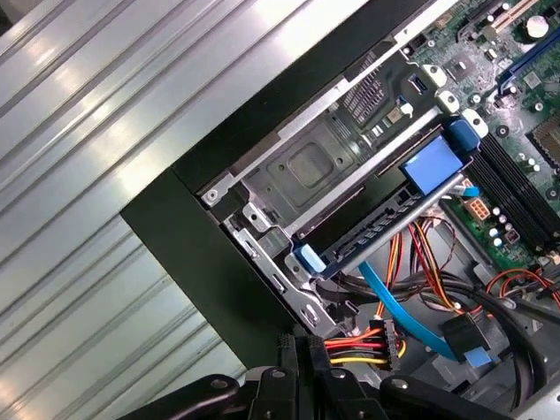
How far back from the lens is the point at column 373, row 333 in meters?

0.168

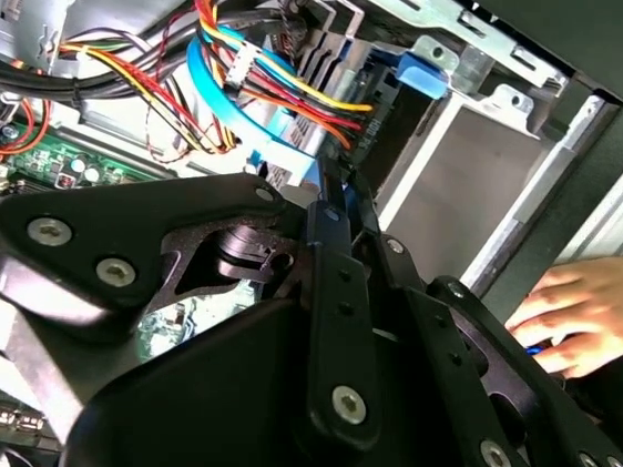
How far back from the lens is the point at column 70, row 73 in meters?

0.233

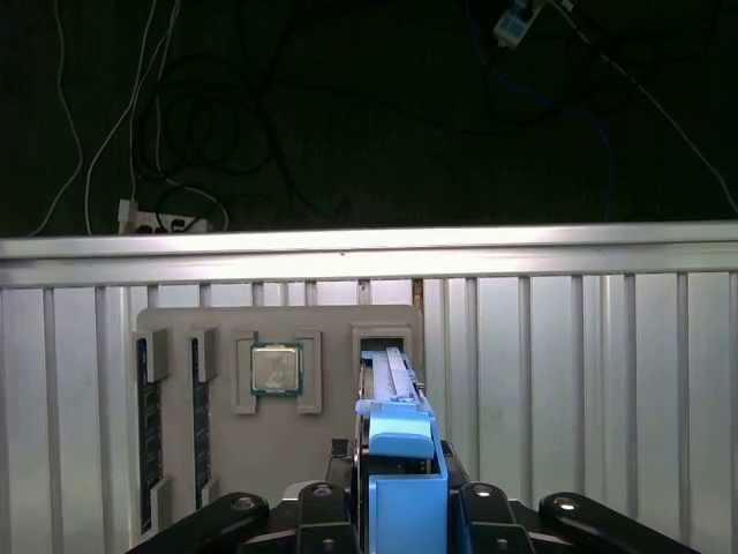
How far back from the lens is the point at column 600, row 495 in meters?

0.344

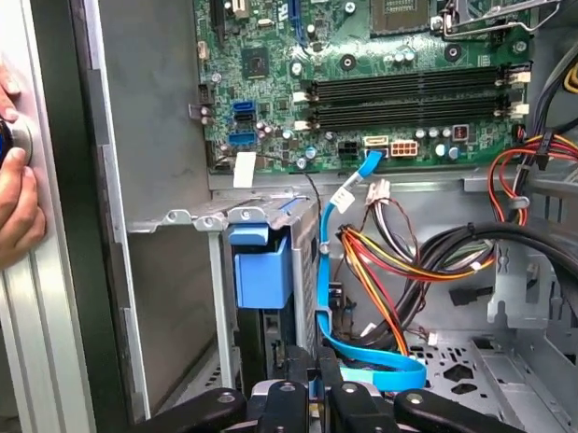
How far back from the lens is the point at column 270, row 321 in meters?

0.181

